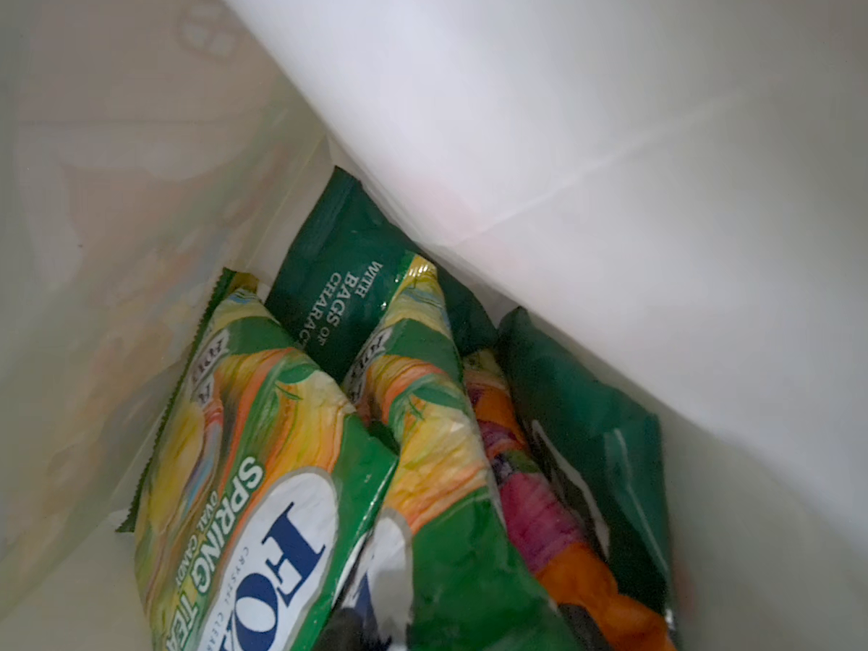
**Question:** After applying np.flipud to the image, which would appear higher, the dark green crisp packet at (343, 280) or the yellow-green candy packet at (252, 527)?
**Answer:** the yellow-green candy packet

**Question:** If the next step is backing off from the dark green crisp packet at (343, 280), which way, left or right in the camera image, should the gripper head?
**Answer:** right

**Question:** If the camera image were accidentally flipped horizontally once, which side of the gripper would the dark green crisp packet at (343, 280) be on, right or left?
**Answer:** right

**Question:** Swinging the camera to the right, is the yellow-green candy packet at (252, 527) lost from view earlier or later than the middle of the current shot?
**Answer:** earlier

